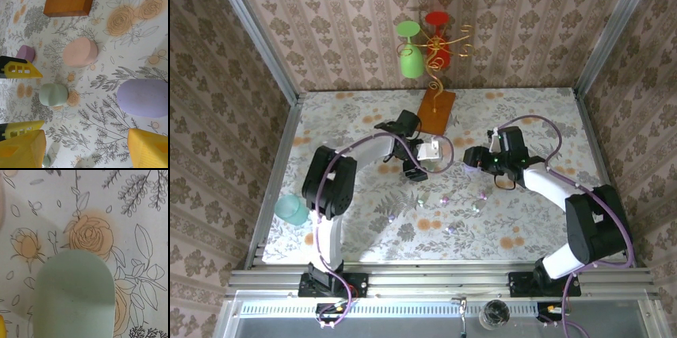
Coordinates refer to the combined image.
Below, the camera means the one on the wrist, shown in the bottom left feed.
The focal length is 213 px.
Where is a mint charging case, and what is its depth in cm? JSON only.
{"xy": [74, 308], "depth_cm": 10.0}
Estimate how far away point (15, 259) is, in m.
0.130
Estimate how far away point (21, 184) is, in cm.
12.9
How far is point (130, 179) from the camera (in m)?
0.123
